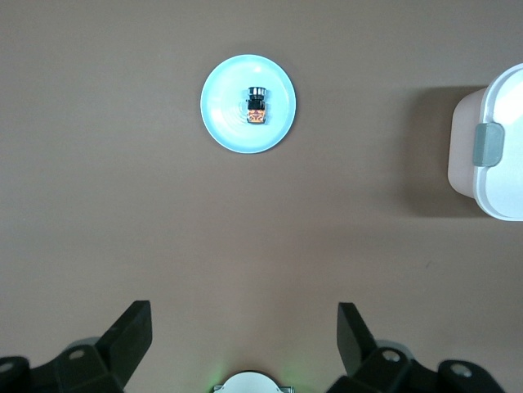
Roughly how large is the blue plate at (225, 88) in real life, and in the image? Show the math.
True span ≈ 18.4 cm
Edges: (248, 55), (248, 152)
Apparent span = 152 - 55 = 97 px
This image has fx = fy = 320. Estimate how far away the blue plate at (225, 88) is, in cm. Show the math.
Distance = focal length × true span / apparent span = 320 × 18.4 / 97 = 60.7 cm
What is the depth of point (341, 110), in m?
0.623
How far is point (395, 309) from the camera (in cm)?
68.8
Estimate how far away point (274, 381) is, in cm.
73.0
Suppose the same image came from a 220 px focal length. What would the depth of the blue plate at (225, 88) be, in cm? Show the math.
Distance = focal length × true span / apparent span = 220 × 18.4 / 97 = 41.7 cm
